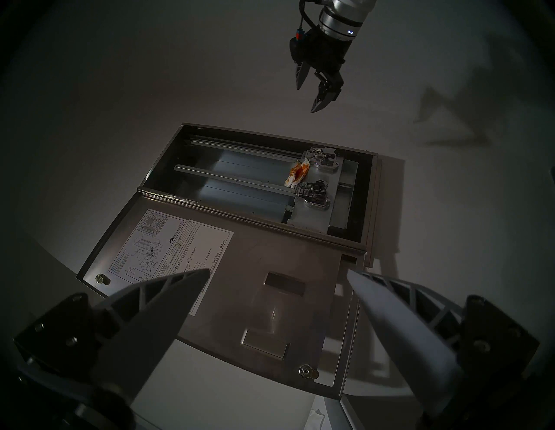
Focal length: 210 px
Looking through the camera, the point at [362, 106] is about 74.4 centimetres away.
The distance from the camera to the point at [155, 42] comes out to 72.0 centimetres.
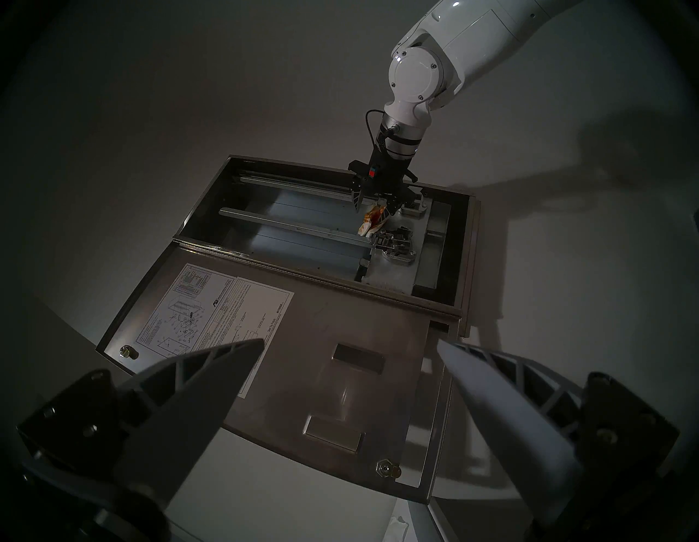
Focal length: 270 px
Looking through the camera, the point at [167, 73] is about 79.9 centimetres away.
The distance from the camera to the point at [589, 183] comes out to 63.1 centimetres.
